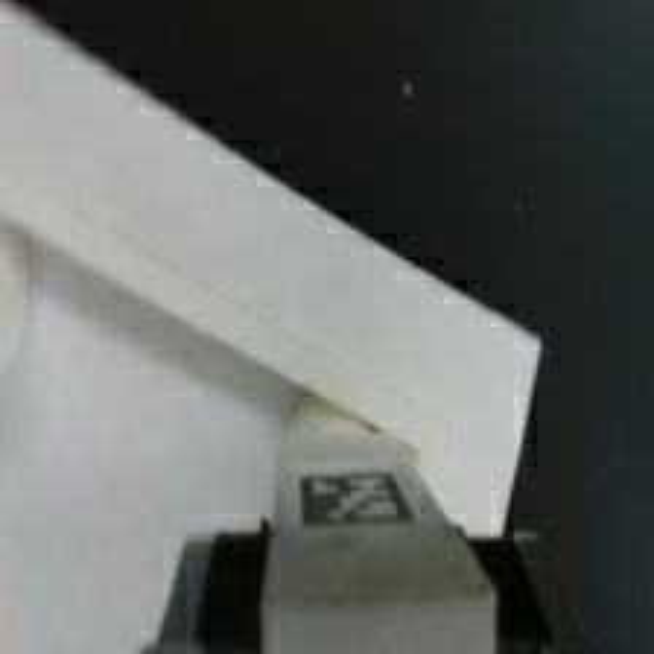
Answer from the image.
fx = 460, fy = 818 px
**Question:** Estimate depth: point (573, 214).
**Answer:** 15.4 centimeters

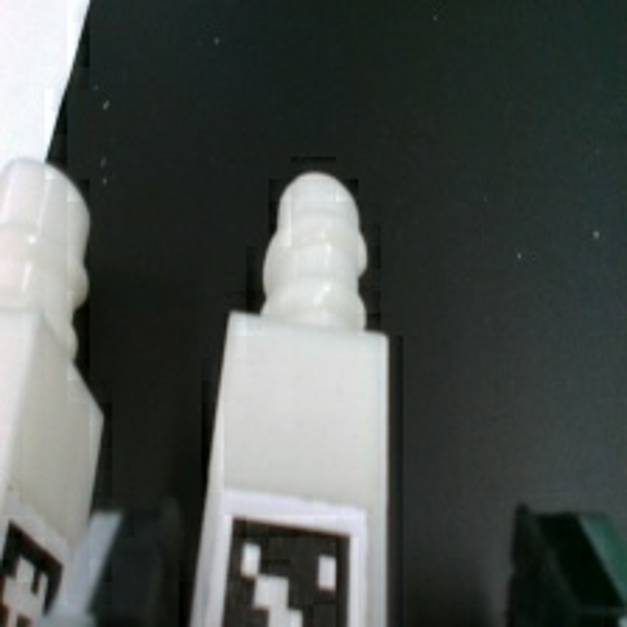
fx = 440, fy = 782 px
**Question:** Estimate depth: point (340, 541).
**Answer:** 7.2 centimeters

